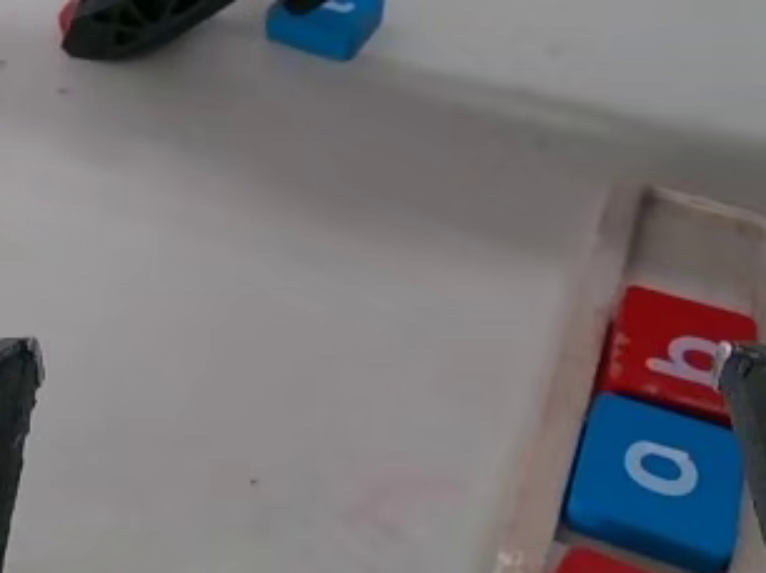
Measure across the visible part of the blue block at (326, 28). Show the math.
True size ≈ 3.6 cm
Opposite edges: (273, 41), (381, 16)
Apparent size = sqrt((381 - 273)^2 + (41 - 16)^2) = 111 px
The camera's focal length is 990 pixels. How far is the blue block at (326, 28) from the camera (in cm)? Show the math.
Depth = focal length * true size / apparent size = 990 * 3.6 / 111 = 32.1 cm
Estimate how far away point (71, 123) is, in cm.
28.5
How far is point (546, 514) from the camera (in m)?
0.194
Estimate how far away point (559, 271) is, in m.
0.251
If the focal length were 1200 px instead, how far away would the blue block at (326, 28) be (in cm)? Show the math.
Depth = focal length * true size / apparent size = 1200 * 3.6 / 111 = 38.9 cm
